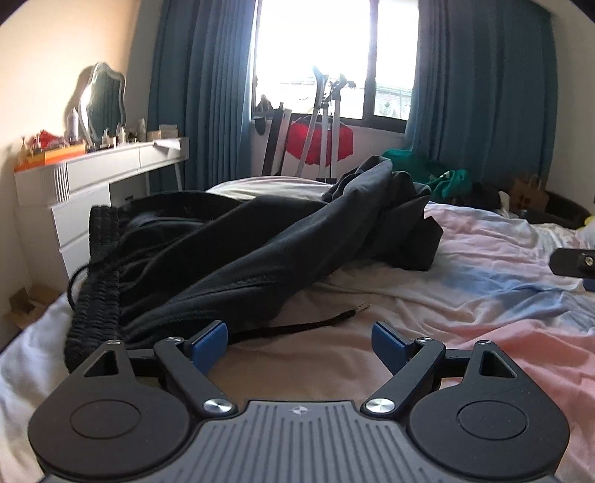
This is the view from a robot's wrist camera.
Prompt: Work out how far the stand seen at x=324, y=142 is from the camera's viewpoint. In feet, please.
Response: 4.5 feet

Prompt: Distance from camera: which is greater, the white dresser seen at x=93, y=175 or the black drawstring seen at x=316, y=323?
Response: The white dresser

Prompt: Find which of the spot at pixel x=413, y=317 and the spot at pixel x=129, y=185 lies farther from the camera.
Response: The spot at pixel x=129, y=185

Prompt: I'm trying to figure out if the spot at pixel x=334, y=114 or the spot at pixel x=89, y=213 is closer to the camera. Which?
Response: The spot at pixel x=89, y=213

